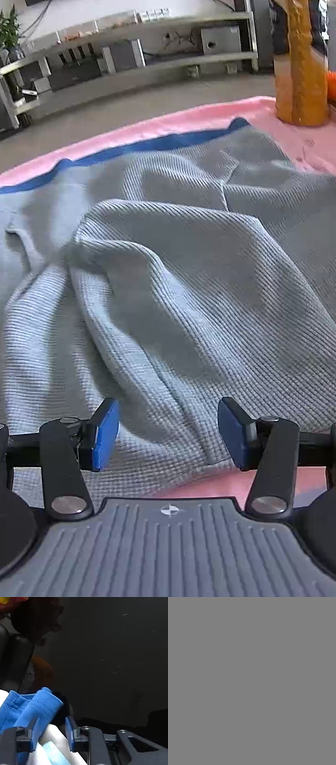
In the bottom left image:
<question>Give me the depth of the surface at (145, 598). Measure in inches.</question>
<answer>6.5 in</answer>
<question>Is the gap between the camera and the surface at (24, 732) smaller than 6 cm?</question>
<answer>No</answer>
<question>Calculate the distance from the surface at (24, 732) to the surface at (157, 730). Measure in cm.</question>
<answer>11.3 cm</answer>
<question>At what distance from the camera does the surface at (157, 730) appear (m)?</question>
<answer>0.138 m</answer>
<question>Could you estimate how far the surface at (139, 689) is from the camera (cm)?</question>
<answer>15.4 cm</answer>
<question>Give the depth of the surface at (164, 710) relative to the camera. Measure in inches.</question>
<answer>5.5 in</answer>
